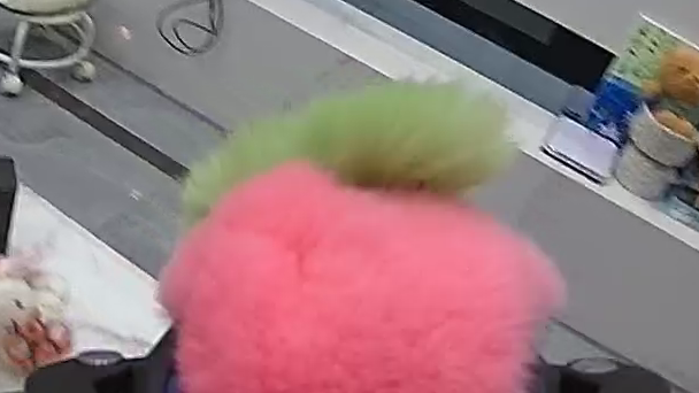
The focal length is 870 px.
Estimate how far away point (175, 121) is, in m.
1.908
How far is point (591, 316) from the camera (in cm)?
174.8
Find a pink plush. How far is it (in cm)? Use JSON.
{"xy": [354, 360], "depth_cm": 10.0}
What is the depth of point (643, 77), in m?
1.777
